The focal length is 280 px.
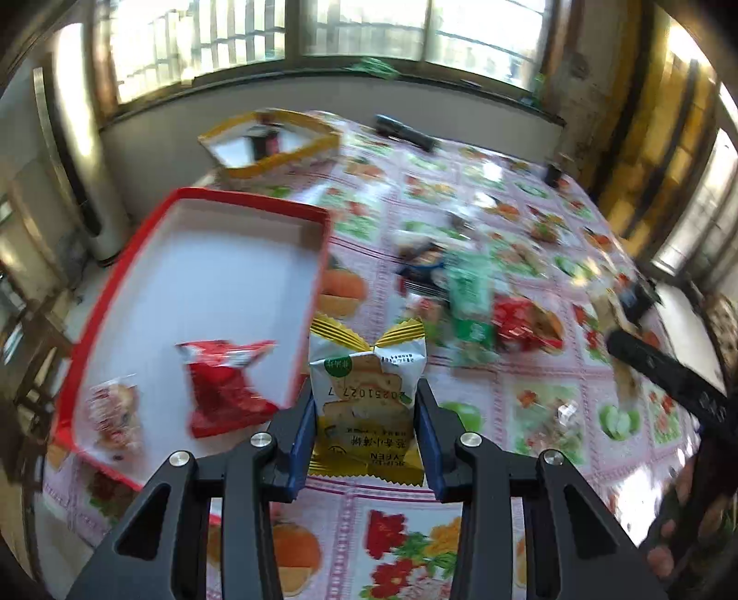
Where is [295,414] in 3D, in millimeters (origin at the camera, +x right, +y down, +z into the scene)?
(-24, 35, 91)

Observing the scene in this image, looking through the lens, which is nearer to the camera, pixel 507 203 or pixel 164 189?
pixel 507 203

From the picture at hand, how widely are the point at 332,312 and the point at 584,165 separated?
1.658m

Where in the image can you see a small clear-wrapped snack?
[113, 410]

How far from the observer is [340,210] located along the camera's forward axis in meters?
0.345

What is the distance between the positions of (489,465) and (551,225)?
512 mm

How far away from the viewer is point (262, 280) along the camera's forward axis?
0.835 feet

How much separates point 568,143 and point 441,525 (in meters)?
1.675

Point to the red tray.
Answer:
[304,295]

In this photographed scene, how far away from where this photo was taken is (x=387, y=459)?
0.101 metres

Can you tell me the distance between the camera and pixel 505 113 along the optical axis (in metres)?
0.977

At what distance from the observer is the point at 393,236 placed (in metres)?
0.350

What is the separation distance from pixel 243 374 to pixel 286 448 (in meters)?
0.109

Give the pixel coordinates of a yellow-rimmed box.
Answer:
(276, 153)

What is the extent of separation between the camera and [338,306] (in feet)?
0.883

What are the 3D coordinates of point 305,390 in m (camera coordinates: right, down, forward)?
(-0.023, 0.030, 0.104)

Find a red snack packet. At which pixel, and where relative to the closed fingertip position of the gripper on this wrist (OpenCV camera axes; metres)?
(222,387), offset (-0.087, 0.011, 0.023)

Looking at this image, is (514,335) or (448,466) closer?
(448,466)

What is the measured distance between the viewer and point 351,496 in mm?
179

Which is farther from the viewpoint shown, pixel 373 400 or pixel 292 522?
pixel 292 522

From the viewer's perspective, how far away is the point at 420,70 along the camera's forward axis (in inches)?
37.08
